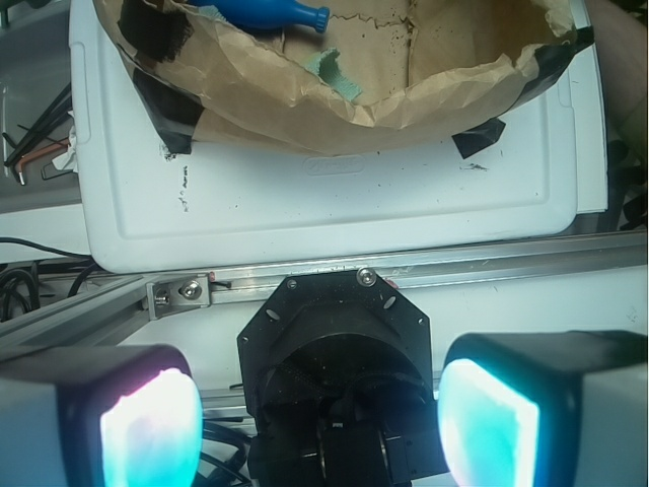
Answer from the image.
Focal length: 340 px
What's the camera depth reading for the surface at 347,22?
24.9 cm.

